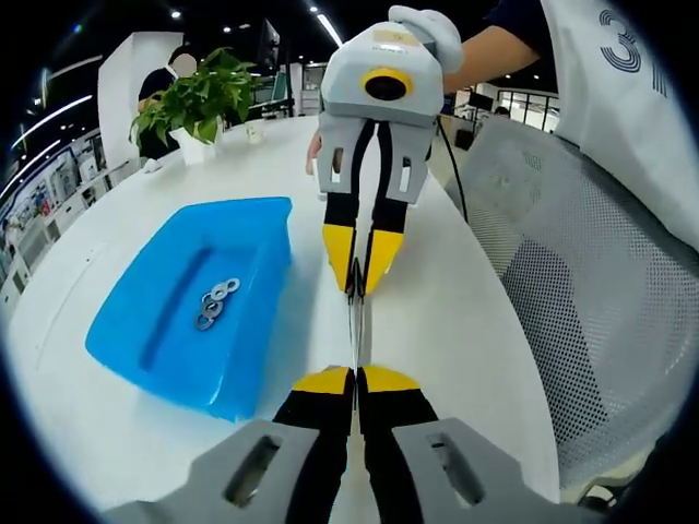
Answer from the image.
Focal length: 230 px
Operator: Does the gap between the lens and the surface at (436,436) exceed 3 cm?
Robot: yes
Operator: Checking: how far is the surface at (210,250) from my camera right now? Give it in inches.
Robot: 8.1 in
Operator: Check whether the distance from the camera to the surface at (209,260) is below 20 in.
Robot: yes
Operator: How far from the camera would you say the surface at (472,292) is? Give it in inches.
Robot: 7.0 in
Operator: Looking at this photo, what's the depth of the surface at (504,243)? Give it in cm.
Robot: 24.6 cm
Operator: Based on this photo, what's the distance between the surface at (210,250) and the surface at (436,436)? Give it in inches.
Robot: 9.5 in
